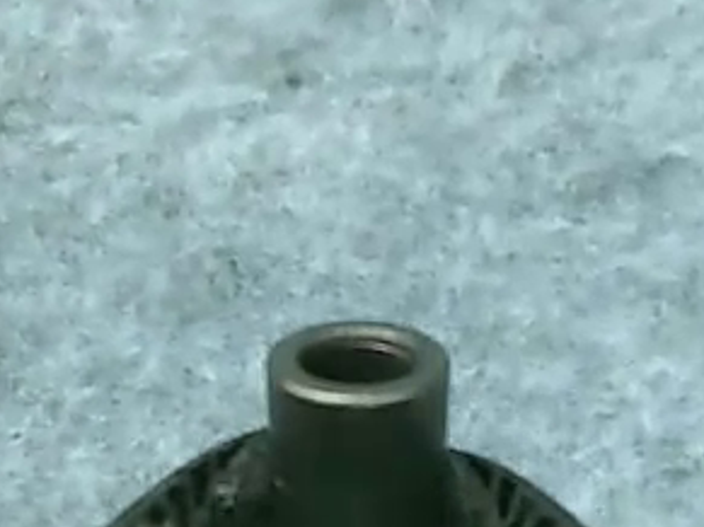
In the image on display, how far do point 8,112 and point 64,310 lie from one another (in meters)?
0.034

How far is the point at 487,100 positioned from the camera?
157mm

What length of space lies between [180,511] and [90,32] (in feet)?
0.312

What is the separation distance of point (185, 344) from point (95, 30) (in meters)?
0.053

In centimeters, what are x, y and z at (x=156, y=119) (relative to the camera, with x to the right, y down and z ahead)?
(-3.0, -2.2, 17.1)

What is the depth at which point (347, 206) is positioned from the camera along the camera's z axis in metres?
0.160

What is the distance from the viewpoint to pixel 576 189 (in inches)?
5.96

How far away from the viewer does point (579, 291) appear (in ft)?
0.489

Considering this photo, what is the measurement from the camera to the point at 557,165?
15.3 centimetres

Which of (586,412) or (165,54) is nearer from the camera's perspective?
(586,412)

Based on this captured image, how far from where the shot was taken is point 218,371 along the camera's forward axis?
162mm

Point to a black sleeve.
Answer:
[356,385]

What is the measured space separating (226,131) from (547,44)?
0.164 feet

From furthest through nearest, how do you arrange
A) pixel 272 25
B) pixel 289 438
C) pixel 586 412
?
1. pixel 272 25
2. pixel 586 412
3. pixel 289 438

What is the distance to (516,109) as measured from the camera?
156 millimetres

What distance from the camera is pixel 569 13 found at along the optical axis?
0.156m

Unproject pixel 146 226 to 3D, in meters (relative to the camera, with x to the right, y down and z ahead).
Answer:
(-0.031, -0.006, 0.169)
